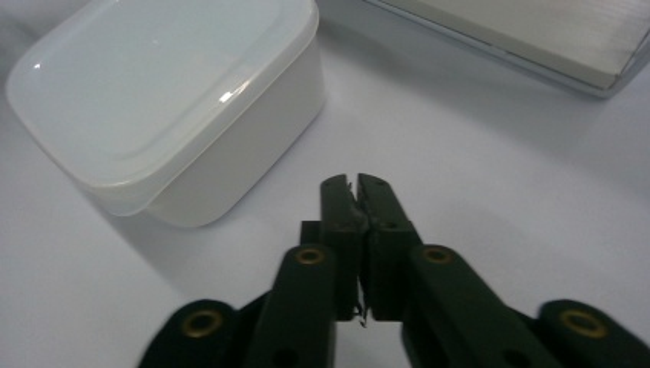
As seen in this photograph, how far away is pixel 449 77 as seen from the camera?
0.624ft

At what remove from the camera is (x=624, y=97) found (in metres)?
0.17

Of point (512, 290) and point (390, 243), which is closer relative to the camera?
point (390, 243)

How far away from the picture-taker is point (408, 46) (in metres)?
0.20

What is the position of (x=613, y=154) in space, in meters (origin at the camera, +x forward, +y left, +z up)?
(0.158, -0.138, 0.014)

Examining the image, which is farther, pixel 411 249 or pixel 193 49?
pixel 193 49

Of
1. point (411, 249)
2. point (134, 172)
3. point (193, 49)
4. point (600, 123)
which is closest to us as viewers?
point (411, 249)

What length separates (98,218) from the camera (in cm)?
18.8

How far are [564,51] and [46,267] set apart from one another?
0.970 ft

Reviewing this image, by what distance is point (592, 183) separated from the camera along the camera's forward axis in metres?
0.15

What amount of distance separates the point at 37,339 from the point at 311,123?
0.18m

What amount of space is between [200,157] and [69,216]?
113 mm

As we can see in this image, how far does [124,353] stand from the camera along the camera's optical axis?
15.6cm

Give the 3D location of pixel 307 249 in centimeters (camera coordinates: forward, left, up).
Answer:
(7.1, 0.4, -1.4)

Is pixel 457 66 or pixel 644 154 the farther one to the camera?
pixel 457 66

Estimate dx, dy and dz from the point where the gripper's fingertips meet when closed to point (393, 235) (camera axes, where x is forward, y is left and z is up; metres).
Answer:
(-0.038, -0.006, -0.005)

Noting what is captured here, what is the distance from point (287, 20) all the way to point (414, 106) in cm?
8.5

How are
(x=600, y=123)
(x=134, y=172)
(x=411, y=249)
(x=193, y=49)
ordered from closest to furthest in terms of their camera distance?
(x=411, y=249)
(x=134, y=172)
(x=193, y=49)
(x=600, y=123)

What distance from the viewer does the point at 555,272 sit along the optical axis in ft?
0.46

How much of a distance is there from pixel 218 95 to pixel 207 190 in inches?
1.91

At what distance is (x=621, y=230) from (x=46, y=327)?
275 millimetres

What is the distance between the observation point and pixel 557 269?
142mm

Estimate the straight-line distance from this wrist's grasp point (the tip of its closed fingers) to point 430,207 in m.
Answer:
0.07

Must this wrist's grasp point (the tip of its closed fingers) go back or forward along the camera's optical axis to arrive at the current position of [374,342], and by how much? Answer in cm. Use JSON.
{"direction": "forward", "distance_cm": 2.9}

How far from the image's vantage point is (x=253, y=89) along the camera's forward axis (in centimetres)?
13.4

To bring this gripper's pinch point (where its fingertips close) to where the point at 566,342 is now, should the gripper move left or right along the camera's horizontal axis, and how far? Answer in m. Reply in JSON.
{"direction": "right", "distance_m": 0.029}

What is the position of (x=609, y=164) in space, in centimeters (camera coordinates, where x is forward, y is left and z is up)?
(15.6, -13.5, 0.9)
